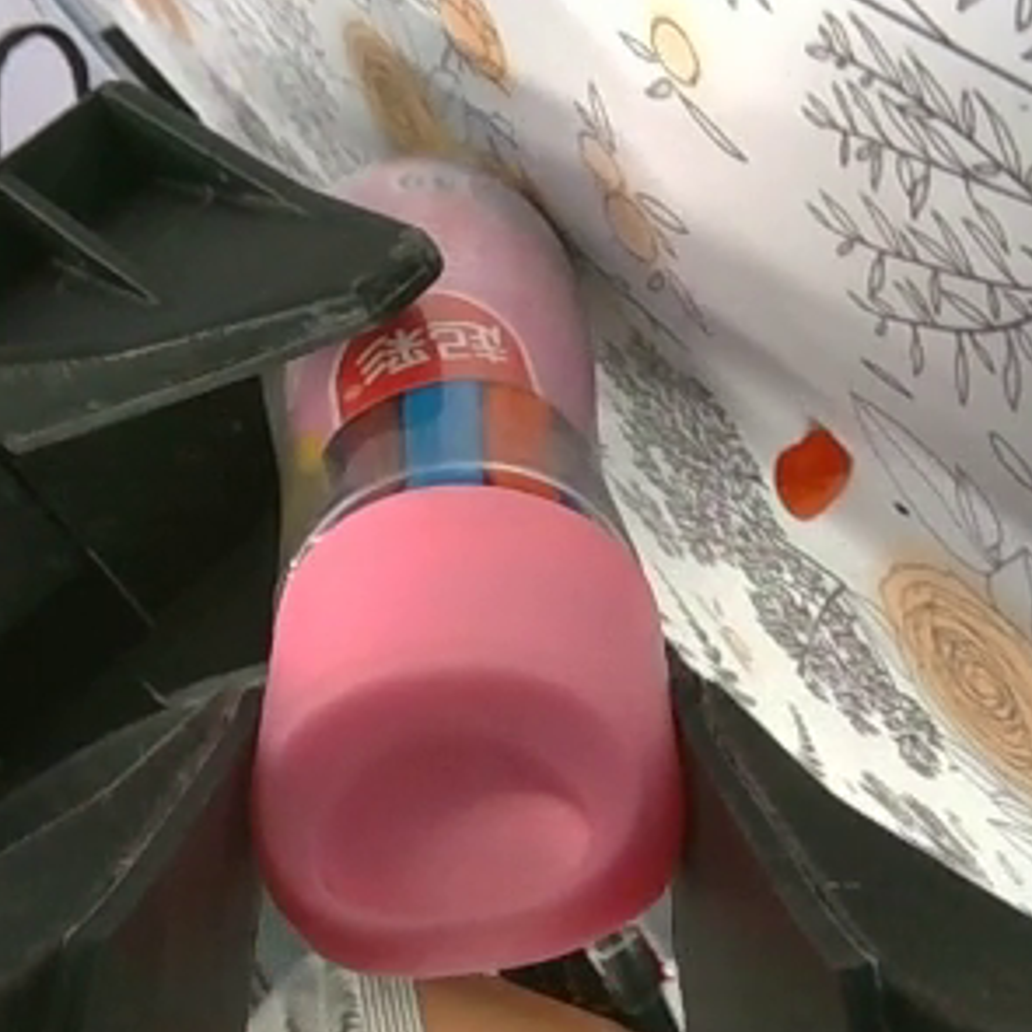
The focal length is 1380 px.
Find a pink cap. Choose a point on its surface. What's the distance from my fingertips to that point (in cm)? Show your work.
Where the fingertips would meet: pixel (471, 706), depth ≈ 14.9 cm
Pink cap: pixel (467, 725), depth ≈ 12.4 cm
Ahead = object depth - fingertip depth = 12.4 - 14.9 = -2.5 cm
Right of the fingertips ≈ 0.0 cm
Down from the fingertips ≈ -0.1 cm
Distance = sqrt(ahead^2 + right^2 + down^2) = sqrt((-2.5)^2 + 0.0^2 + (-0.1)^2) = 2.5 cm
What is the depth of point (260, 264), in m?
0.179
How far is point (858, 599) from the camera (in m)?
0.197
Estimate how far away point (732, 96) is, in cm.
14.5
